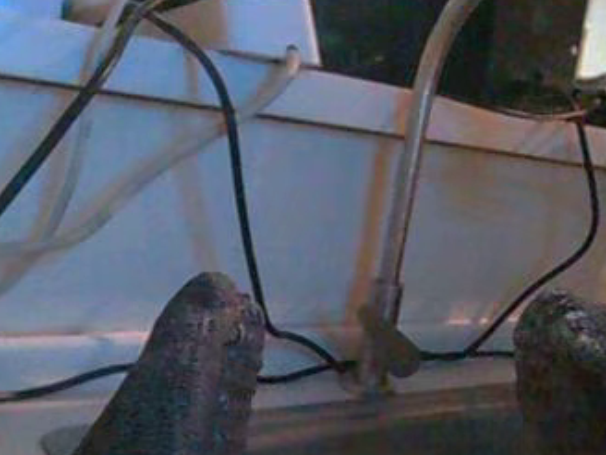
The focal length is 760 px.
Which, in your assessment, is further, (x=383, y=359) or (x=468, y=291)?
(x=468, y=291)

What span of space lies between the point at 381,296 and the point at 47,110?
0.900ft

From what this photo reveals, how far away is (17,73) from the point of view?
43.7 cm

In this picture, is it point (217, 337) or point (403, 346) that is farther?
point (403, 346)

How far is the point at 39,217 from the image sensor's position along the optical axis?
471 mm

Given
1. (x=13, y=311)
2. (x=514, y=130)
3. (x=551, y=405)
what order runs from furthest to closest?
(x=514, y=130) > (x=13, y=311) > (x=551, y=405)

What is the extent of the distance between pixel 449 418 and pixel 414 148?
0.209 metres

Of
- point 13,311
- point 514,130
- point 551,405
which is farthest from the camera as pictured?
point 514,130

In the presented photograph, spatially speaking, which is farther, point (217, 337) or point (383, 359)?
point (383, 359)

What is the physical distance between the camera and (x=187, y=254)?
0.534 metres

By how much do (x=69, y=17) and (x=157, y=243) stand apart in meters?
0.157

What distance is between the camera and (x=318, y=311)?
0.610m

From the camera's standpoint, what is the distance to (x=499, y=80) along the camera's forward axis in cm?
70.3

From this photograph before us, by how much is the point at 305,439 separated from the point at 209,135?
21.9 centimetres

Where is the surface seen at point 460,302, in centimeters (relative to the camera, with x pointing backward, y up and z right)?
(-69.4, -7.3, 14.8)

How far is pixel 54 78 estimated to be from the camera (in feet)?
1.462

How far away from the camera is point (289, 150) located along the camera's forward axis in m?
0.560

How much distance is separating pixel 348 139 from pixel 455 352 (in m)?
0.236

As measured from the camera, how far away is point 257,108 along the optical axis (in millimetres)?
506

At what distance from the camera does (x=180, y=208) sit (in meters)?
0.522

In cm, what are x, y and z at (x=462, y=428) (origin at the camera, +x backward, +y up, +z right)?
(-57.3, -15.9, 12.5)

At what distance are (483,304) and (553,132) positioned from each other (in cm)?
17.3

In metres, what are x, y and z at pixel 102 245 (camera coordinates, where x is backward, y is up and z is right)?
(-0.499, -0.014, -0.134)
